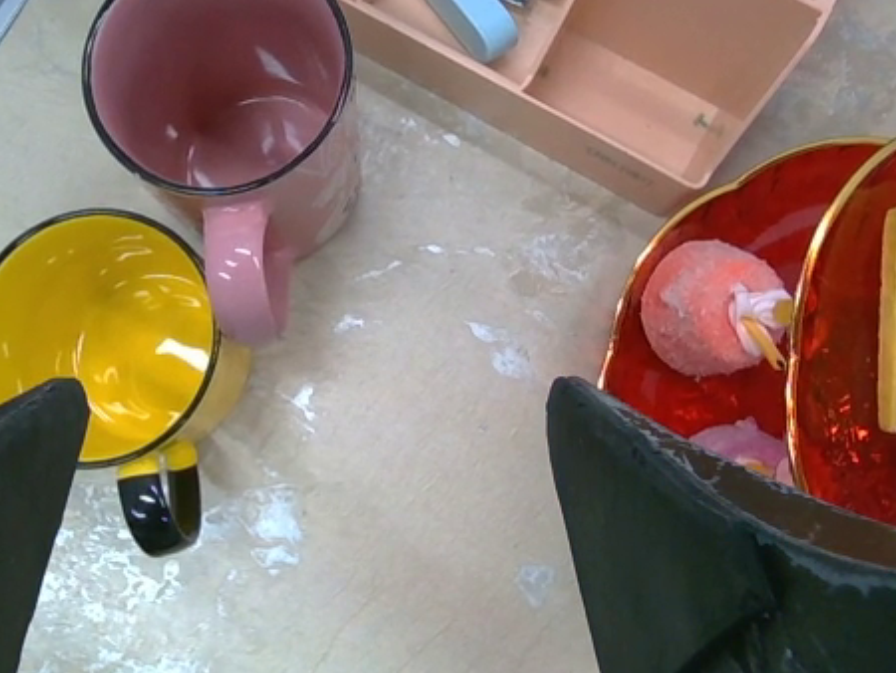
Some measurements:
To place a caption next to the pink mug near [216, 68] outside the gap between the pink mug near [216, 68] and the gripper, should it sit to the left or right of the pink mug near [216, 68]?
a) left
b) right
a)
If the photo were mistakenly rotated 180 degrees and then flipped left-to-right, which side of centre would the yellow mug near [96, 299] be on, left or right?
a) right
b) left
b)
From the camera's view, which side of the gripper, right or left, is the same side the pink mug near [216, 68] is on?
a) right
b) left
b)
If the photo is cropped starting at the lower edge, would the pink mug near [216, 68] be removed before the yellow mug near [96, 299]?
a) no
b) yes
a)
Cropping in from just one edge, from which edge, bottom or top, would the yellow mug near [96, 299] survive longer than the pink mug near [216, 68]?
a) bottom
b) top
b)
